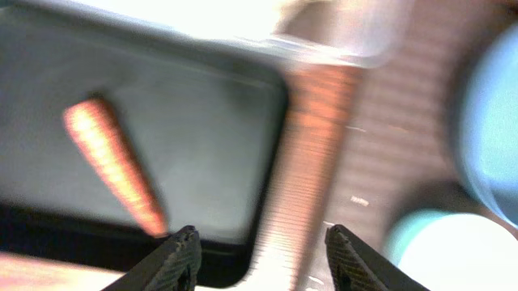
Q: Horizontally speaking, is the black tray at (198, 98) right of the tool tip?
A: No
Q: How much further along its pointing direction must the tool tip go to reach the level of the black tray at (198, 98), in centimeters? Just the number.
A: 16.0
